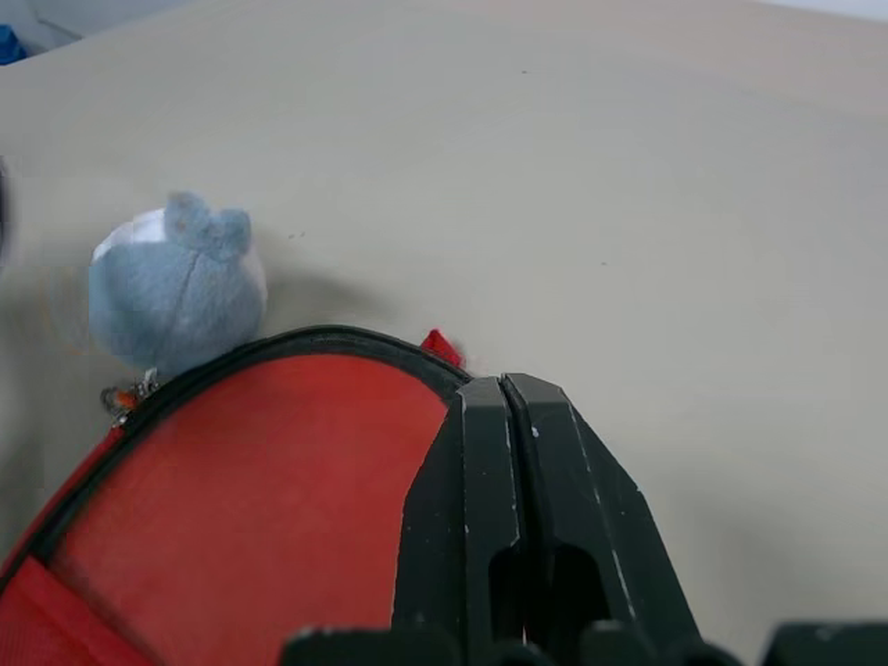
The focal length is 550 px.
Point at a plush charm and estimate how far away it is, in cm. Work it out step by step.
Location: (176, 278)
Edge pixels: (90, 330), (253, 245)
Apparent span = √((253 − 90)² + (330 − 245)²) = 184 px
Actual span ≈ 7.7 cm
Depth = focal length × actual span / apparent span = 550 × 7.7 / 184 = 23.0 cm
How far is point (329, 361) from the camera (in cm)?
24.3
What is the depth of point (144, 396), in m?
0.24
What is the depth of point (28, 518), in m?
0.22
